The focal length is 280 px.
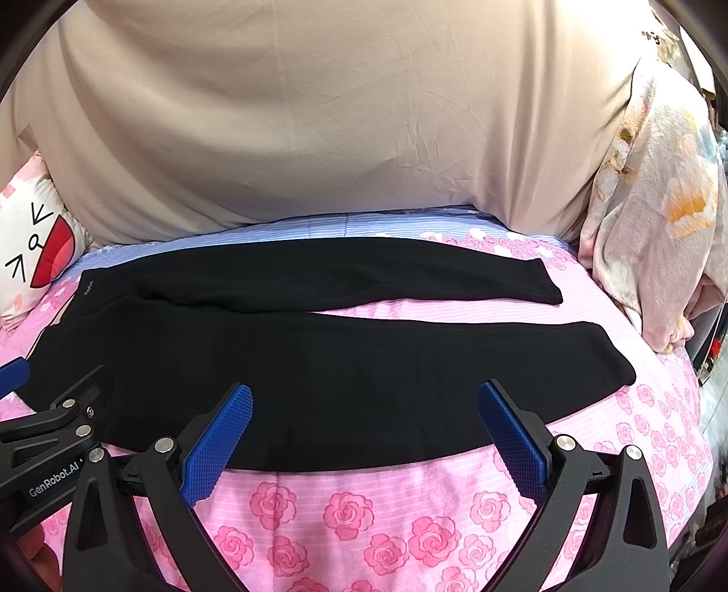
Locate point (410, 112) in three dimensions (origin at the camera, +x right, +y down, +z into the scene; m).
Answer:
(0.061, -0.261, 0.312)

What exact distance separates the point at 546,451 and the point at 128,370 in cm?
37.5

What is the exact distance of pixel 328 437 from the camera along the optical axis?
0.229m

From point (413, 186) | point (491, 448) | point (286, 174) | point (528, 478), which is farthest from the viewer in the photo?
point (413, 186)

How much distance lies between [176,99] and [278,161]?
0.175 m

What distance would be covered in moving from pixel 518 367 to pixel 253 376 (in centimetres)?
29.7

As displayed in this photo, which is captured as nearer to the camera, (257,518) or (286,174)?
(257,518)

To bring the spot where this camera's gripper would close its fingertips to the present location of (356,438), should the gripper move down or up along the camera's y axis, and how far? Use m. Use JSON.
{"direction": "down", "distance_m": 0.081}

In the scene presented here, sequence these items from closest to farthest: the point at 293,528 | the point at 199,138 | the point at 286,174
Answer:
the point at 293,528 → the point at 199,138 → the point at 286,174

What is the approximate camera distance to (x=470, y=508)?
183 millimetres

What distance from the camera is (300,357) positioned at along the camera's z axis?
0.279m

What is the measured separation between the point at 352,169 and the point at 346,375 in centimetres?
28.2

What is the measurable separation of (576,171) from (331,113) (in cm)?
48.9

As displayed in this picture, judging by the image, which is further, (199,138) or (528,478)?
(199,138)

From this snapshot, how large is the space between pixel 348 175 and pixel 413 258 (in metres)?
0.158

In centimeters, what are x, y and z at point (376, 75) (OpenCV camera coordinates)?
(1.4, -28.3, 26.0)

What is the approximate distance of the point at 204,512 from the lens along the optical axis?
16.8 cm

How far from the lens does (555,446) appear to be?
6.2cm

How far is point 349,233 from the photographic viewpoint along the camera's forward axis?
47.2 cm

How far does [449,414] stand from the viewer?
25.1cm

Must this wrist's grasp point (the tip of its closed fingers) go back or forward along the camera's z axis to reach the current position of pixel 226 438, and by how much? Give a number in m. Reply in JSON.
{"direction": "back", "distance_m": 0.045}

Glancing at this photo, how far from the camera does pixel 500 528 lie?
16.7 centimetres

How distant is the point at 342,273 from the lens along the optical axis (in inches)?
13.24

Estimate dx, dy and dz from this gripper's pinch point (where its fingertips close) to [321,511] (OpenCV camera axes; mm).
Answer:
(-38, 134, 58)

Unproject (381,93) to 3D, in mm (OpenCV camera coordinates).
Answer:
(20, -269, 282)

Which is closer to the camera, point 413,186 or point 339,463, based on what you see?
point 339,463

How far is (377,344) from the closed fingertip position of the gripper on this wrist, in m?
0.171
